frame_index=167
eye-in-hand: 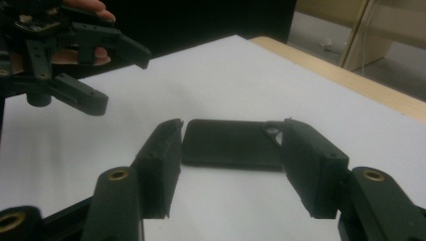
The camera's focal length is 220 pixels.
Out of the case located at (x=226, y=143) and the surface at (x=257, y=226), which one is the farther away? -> The case located at (x=226, y=143).
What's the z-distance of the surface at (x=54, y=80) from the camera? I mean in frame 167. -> About 0.170 meters.
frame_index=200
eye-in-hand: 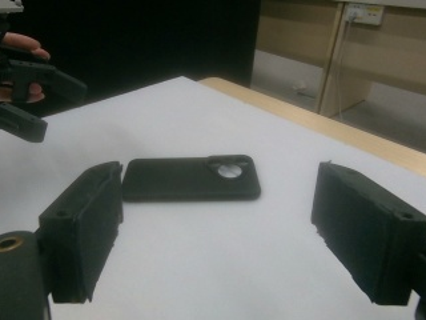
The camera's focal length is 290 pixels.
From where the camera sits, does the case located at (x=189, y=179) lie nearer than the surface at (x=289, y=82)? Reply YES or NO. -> YES.
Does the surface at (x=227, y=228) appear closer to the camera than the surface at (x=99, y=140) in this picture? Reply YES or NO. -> YES.
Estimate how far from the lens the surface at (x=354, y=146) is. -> About 0.476 meters.
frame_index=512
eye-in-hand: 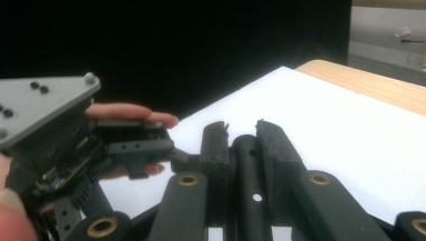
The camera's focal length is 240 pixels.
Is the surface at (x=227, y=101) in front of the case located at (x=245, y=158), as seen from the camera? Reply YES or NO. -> NO.
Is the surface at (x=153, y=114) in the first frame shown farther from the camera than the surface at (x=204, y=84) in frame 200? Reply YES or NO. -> NO.
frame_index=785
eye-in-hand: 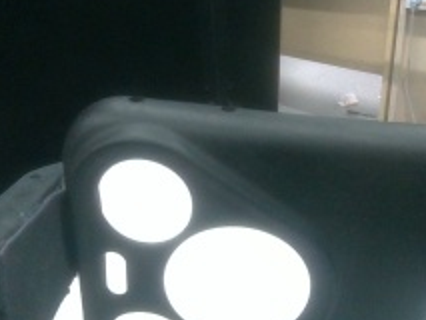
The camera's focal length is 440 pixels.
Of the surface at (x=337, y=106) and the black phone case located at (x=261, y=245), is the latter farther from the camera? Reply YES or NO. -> NO.
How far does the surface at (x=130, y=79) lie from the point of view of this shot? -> About 1.390 meters.
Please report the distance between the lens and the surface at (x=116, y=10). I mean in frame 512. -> About 0.825 meters.
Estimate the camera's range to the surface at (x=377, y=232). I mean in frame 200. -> About 0.075 meters.
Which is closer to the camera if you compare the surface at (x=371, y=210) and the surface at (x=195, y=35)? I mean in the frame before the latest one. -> The surface at (x=371, y=210).
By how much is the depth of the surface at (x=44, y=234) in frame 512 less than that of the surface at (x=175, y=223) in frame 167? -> 0.065 meters.
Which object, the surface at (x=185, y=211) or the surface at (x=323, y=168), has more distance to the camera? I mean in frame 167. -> The surface at (x=185, y=211).
